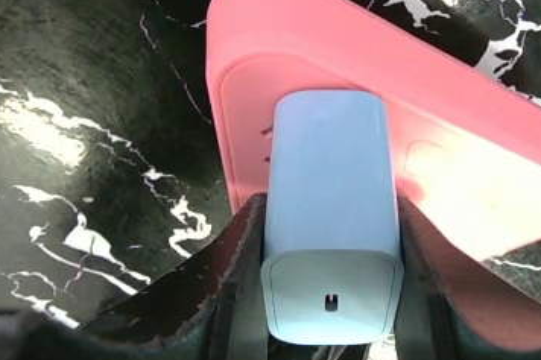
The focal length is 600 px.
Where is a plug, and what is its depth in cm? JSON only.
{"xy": [330, 219], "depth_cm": 11.7}
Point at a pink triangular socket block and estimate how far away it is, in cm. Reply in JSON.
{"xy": [485, 158], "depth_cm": 15.9}
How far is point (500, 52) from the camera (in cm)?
21.0
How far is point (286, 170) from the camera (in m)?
0.126
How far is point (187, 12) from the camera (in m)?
0.189
